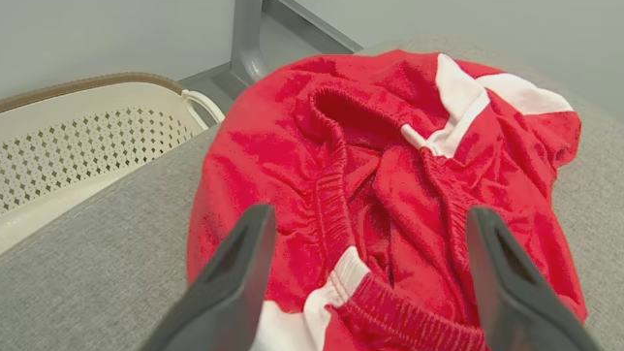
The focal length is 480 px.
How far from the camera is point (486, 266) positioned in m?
0.084

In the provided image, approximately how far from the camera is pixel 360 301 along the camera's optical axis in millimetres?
175

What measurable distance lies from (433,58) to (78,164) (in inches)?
19.39

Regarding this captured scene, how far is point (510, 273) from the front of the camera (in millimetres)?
80

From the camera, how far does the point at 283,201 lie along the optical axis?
0.226 metres

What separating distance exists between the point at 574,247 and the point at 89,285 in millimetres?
262

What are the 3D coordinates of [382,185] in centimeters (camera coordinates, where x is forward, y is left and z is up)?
(23.7, -3.6, -0.5)

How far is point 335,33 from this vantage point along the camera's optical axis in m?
0.921

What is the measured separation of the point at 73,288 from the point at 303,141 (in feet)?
0.445

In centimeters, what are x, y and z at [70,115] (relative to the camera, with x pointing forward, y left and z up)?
(58.4, 28.4, 7.1)

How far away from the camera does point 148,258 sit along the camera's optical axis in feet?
0.767

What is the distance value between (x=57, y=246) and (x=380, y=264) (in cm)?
15.8

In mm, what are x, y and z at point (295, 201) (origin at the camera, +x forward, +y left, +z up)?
(229, 7, -12)

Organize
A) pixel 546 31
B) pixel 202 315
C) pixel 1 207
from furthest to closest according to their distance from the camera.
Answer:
pixel 546 31 → pixel 1 207 → pixel 202 315

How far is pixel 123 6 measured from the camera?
0.596 meters

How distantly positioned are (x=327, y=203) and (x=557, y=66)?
2.002 ft

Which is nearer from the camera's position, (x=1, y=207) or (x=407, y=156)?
(x=407, y=156)

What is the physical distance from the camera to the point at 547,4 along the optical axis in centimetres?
65.2

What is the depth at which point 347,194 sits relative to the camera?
233mm

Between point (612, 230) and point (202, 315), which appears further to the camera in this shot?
point (612, 230)

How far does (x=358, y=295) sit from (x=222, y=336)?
0.107 metres

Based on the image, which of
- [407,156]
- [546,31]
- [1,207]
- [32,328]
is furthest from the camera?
[546,31]
